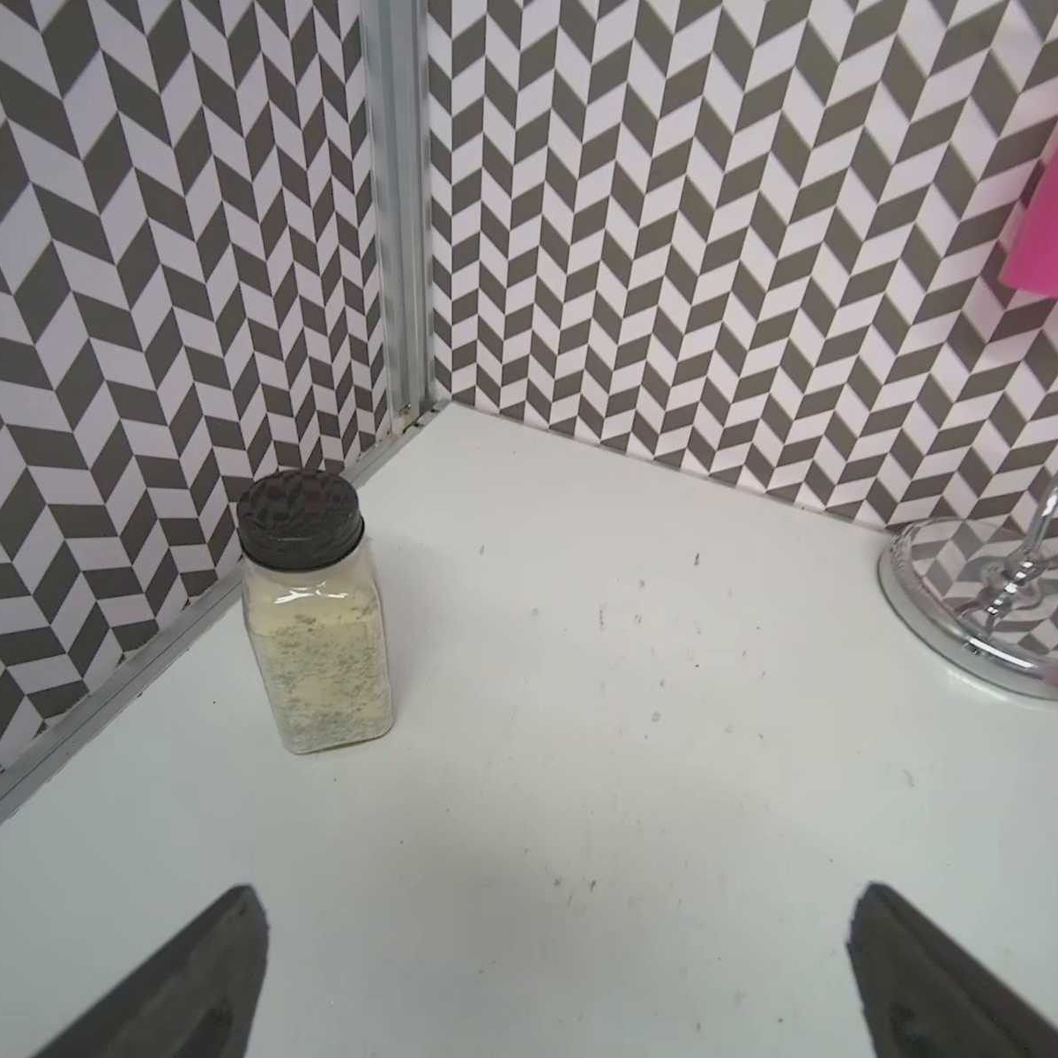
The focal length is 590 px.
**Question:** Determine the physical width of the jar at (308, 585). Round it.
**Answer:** I'd say 0.05 m.

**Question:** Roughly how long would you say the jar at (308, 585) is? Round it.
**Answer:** My estimate is 0.12 m.

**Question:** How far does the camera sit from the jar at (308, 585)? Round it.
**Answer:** Roughly 0.23 m from the viewpoint.

